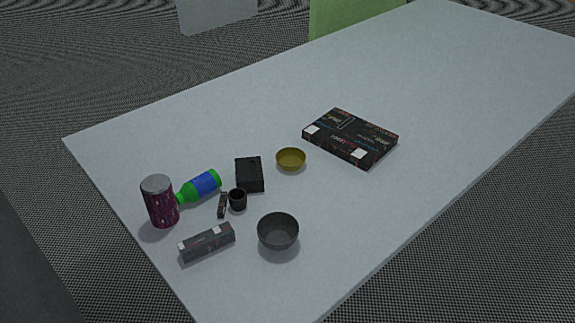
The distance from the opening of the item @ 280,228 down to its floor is 4.3 centimetres.
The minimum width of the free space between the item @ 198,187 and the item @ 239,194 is 4.7 centimetres.
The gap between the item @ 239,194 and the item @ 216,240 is 5.9 centimetres.
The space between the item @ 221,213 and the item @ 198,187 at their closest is 1.8 centimetres.
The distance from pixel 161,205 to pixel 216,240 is 14.5 centimetres.
